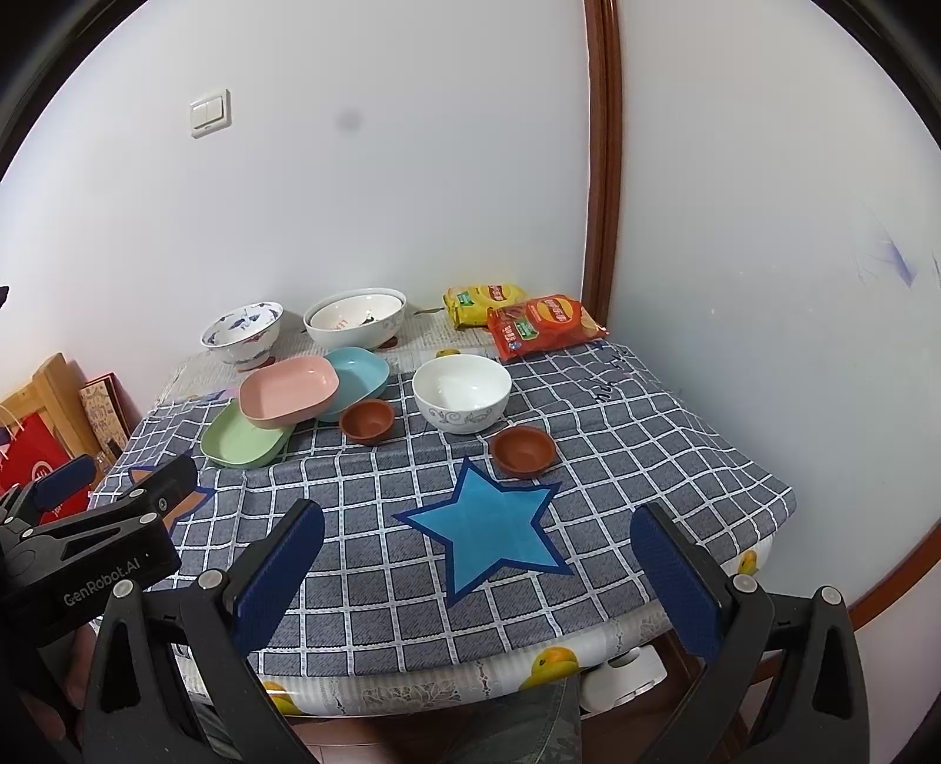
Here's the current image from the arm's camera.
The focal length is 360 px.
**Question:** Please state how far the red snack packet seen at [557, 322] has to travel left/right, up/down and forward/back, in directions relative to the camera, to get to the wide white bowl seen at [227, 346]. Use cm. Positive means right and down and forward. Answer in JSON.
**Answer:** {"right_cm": -57.0, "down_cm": 3.9, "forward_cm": -8.1}

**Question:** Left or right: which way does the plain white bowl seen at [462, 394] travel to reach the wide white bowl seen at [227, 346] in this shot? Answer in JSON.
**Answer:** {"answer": "left"}

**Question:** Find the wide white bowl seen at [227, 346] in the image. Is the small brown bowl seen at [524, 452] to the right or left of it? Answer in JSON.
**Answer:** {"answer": "right"}

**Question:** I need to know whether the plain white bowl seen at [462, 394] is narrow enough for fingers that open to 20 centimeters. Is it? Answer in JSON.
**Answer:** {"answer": true}

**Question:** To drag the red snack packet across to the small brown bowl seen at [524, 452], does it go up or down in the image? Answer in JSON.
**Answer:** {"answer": "down"}

